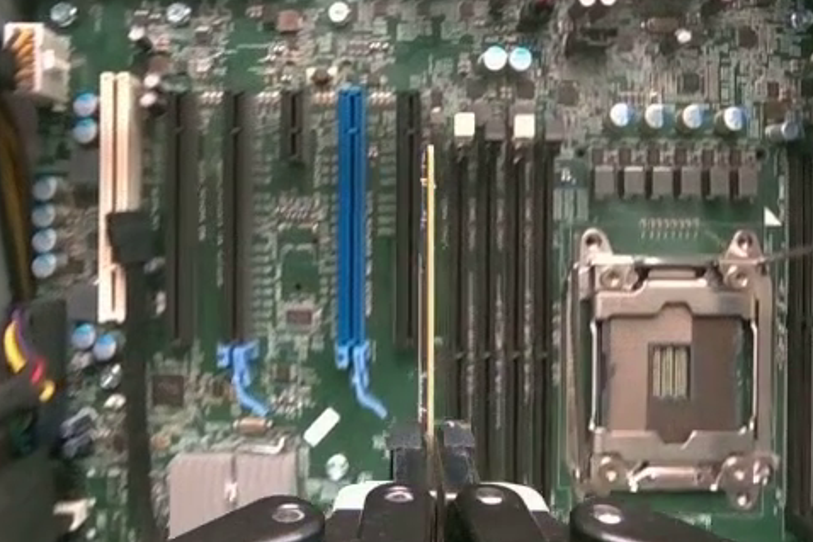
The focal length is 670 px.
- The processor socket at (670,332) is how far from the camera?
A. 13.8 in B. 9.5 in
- B. 9.5 in
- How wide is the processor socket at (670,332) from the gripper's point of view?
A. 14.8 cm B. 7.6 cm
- B. 7.6 cm
